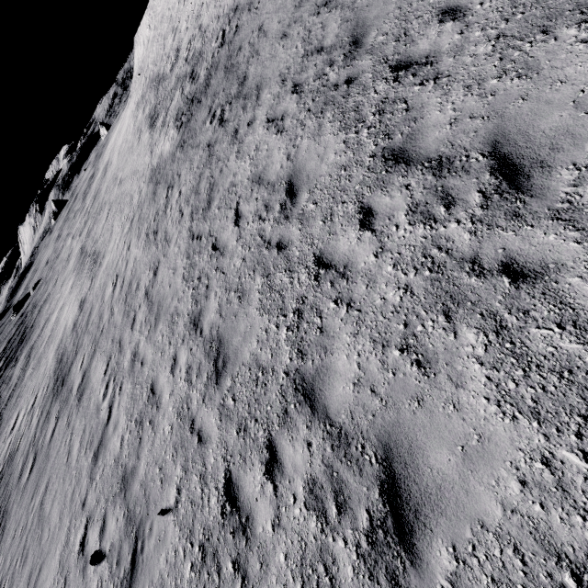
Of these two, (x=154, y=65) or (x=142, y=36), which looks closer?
(x=154, y=65)

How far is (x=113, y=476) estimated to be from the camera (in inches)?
298

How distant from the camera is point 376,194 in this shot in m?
4.93

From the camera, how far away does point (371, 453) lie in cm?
354

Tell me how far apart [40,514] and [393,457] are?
13.2 meters

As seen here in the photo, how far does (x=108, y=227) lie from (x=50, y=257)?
5564cm

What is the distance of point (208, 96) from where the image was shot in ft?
46.5

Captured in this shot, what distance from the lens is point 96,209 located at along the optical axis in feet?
106

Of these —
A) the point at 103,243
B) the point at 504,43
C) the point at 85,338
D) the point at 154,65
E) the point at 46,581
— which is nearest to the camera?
the point at 504,43

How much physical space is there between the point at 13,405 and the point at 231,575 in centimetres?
2577

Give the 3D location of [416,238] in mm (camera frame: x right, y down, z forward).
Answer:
(1731, -784, 4148)

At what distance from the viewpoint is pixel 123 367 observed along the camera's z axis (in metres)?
9.71

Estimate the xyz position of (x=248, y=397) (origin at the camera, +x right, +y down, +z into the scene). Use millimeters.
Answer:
(-814, 1850, 5262)

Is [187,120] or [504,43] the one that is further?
[187,120]

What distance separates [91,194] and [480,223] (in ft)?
210

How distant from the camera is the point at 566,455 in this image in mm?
2496

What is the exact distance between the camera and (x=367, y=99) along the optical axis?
235 inches

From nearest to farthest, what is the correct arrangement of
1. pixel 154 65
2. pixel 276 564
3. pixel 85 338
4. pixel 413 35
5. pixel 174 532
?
1. pixel 276 564
2. pixel 174 532
3. pixel 413 35
4. pixel 85 338
5. pixel 154 65

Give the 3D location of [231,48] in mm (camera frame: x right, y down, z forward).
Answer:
(-3082, -12036, 14398)

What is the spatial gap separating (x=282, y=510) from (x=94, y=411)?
9.15 m

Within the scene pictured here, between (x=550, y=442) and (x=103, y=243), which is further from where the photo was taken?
(x=103, y=243)

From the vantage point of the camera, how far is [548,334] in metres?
2.84

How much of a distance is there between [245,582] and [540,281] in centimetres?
530
